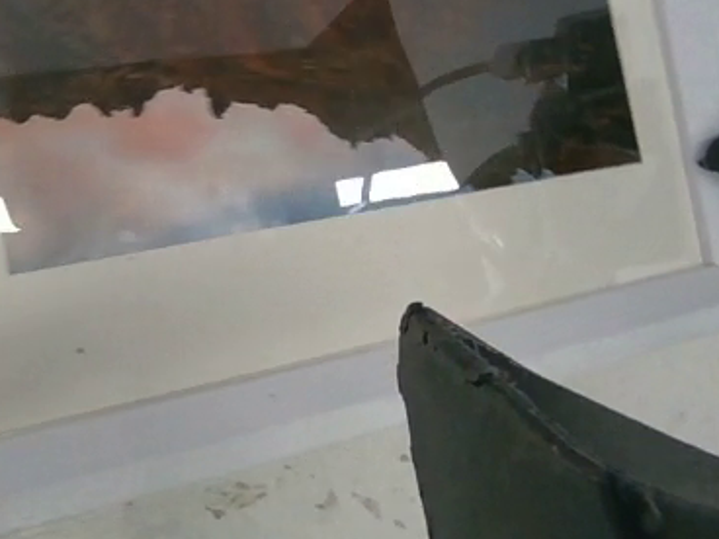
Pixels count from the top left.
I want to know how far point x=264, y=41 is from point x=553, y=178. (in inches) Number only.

5.1

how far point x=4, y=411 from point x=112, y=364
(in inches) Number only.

1.4

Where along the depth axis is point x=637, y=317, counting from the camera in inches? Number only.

14.4

